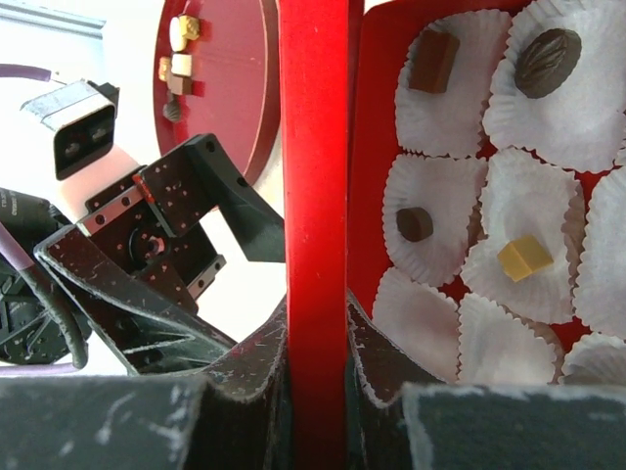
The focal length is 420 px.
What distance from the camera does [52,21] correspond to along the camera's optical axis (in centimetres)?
86.8

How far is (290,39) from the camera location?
0.256 ft

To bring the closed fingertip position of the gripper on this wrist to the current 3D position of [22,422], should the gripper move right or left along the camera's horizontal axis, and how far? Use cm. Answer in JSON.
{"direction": "left", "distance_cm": 2.5}

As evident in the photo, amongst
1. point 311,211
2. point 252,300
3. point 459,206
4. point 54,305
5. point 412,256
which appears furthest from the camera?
point 252,300

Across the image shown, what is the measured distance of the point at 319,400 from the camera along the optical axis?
88 millimetres

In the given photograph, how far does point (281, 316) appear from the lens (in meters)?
0.11

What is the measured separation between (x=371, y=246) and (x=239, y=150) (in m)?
0.25

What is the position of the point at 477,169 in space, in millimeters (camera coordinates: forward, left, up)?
(258, -103, 40)

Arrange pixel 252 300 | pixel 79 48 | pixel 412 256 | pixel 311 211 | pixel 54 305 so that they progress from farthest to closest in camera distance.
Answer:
pixel 79 48, pixel 252 300, pixel 412 256, pixel 54 305, pixel 311 211

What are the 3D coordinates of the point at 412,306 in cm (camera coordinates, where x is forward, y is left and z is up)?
(29.5, -7.0, -5.1)

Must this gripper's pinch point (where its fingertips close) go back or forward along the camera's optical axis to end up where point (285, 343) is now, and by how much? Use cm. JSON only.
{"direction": "back", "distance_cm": 5.6}

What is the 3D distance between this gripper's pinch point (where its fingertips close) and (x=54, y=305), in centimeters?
14.4

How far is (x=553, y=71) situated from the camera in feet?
0.70

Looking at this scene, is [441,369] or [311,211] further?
[441,369]

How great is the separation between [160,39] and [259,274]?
36.1 cm

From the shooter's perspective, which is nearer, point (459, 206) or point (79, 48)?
point (459, 206)

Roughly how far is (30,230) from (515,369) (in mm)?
318

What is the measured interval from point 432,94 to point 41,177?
237 millimetres

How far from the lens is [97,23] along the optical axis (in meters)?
0.90

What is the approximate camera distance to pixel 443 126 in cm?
26.8

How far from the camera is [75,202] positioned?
0.25 m

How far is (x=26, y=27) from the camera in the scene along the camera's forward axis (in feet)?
2.81

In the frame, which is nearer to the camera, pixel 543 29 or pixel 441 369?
pixel 543 29

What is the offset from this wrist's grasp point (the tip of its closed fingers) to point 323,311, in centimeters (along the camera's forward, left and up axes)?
(-6.1, 0.1, 0.6)

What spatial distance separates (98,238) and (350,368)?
0.737 feet

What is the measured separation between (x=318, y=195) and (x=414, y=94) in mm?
218

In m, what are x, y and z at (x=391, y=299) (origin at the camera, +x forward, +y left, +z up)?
(0.302, -0.057, -0.046)
